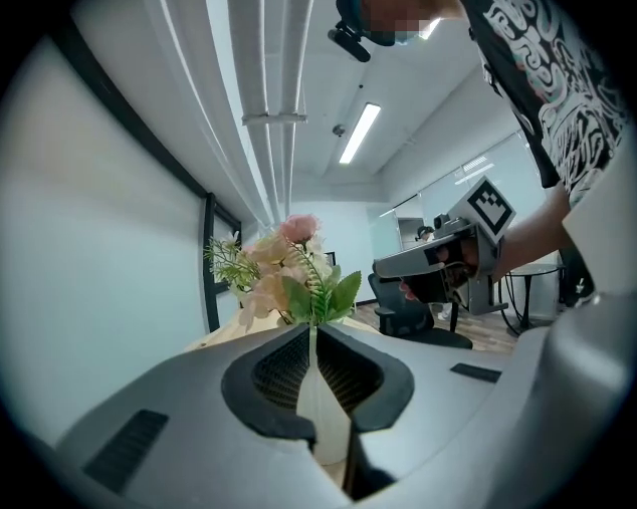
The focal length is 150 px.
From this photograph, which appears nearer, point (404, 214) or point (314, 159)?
point (314, 159)

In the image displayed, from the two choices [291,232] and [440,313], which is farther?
[440,313]

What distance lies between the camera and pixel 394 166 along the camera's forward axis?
3.190 m

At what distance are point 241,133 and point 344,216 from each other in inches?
110.59

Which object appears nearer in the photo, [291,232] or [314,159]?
[291,232]

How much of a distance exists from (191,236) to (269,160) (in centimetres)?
92.9

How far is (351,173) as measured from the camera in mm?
3590

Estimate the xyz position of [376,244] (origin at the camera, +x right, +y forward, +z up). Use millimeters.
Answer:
(1392, 3521, 241)

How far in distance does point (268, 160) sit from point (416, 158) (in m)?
3.045

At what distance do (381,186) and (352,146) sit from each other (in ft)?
6.760

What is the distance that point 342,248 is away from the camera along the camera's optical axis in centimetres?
334.1

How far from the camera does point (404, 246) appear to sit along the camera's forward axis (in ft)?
11.888

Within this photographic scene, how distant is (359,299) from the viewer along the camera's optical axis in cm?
325.6

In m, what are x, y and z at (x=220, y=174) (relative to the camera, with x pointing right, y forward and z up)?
(-0.739, 0.943, 0.609)

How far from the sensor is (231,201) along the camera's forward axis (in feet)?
4.579

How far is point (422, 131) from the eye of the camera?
2.125 metres

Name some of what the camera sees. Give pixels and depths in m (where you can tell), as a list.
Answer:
- flowers (286, 262): 0.141 m
- vase (322, 400)

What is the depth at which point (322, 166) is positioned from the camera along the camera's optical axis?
10.262 ft
